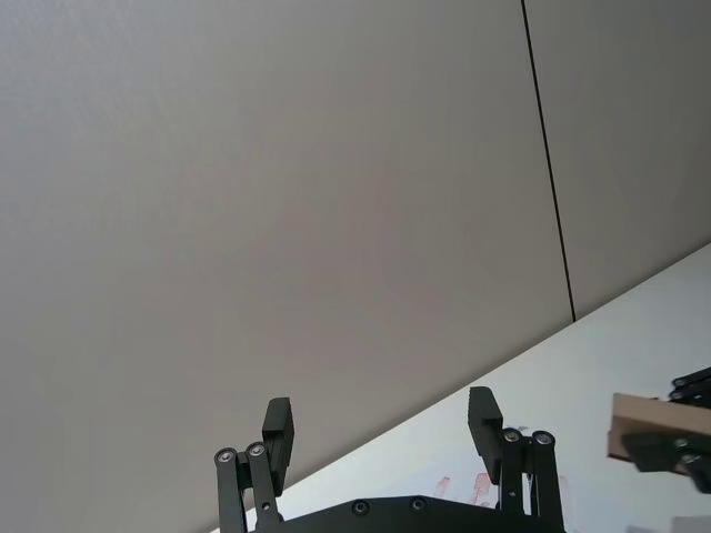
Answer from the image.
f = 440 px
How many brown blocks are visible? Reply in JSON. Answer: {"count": 1}
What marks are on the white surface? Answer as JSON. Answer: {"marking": "reddish smudges"}
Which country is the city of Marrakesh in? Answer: Marrakesh is in Morocco.
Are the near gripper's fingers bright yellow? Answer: No, they're black.
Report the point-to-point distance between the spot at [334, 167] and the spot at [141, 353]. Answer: About 0.232 m apart.
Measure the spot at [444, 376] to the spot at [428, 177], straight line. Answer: Around 0.230 m.
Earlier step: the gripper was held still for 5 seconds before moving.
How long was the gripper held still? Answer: The gripper was held still for 5 seconds.
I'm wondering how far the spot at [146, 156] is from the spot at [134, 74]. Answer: Best guess: 0.059 m.
